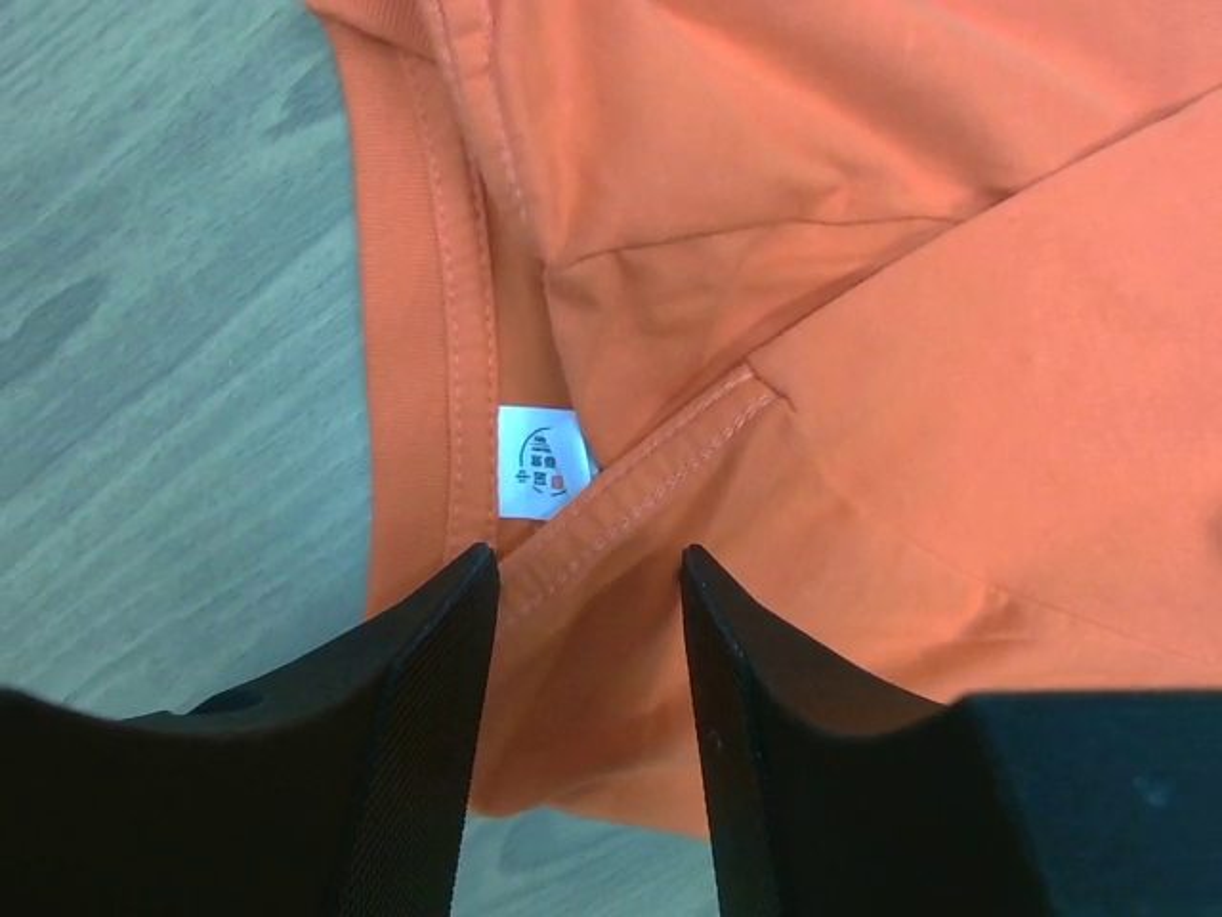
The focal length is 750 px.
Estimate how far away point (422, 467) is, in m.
0.167
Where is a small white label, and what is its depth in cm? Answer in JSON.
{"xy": [545, 467], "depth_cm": 16.7}
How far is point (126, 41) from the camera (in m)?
0.156
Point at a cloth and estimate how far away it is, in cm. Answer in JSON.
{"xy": [860, 276], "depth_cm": 15.6}
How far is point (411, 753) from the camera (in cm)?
8.3
